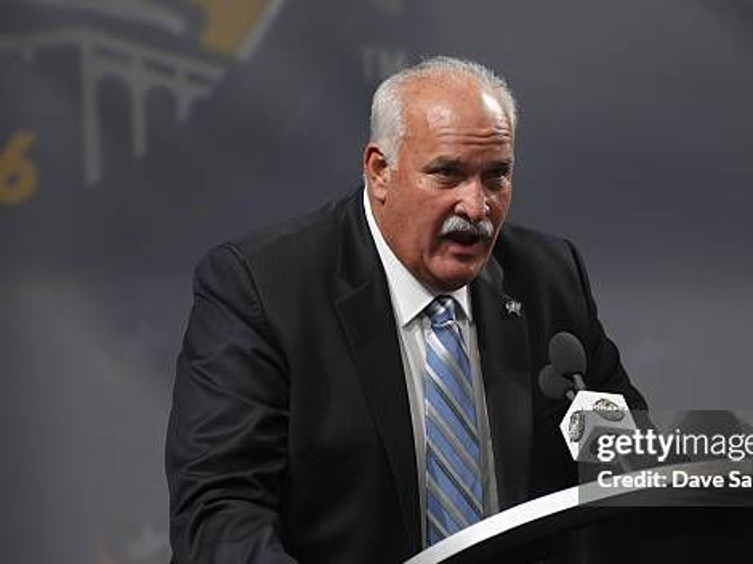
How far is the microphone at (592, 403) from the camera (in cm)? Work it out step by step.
Opposite edges: (559, 332), (606, 428)
Real size parallel to the image plane ≈ 14.2 cm
Size in pixels = sqrt((606 - 559)^2 + (428 - 332)^2) = 107 px
Focal length ≈ 3780 px
Depth = focal length * real size / size in pixels = 3780 * 14.2 / 107 = 501.6 cm
